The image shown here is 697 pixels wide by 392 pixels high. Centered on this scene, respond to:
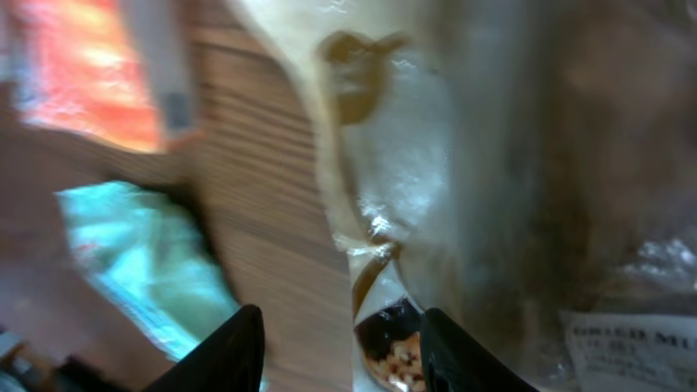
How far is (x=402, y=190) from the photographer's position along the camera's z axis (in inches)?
4.32

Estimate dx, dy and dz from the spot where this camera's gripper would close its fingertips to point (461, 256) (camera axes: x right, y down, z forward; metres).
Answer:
(0.037, -0.015, 0.016)

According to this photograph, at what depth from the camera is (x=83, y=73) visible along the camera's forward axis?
0.106 m

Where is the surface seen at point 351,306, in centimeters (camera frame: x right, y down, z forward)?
(0.2, 4.7, 14.9)

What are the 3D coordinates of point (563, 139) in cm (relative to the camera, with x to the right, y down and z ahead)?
(5.4, -1.3, 8.6)

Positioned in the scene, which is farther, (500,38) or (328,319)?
(328,319)

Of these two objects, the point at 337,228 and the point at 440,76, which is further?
the point at 337,228

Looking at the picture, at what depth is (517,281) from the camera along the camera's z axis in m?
0.110

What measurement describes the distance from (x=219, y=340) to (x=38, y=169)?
216 mm

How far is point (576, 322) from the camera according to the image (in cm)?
10.7

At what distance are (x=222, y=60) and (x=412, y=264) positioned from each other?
9.3 cm

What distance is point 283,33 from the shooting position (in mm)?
103

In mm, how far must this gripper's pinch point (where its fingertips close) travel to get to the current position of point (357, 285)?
44

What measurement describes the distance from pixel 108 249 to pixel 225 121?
0.293 ft

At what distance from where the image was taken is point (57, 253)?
0.862 ft

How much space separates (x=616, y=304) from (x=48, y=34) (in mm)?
186

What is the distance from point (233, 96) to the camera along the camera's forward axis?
123 mm

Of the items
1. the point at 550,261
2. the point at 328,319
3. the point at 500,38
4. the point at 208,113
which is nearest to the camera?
the point at 500,38

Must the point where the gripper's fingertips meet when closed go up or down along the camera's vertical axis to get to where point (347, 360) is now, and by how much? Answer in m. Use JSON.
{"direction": "down", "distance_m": 0.046}

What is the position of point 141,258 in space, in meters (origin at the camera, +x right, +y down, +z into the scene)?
(-0.080, 0.025, 0.138)

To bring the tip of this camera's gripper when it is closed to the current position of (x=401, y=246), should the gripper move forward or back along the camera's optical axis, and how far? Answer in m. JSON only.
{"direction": "forward", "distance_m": 0.024}

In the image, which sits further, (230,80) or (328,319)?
(328,319)

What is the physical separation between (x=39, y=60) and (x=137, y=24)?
4.7 centimetres

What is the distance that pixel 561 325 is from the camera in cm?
11.0

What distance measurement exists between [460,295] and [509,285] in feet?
0.051

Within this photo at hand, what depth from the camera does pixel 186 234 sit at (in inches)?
5.91

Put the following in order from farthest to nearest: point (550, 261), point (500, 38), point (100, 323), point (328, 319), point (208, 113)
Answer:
point (100, 323), point (328, 319), point (208, 113), point (550, 261), point (500, 38)
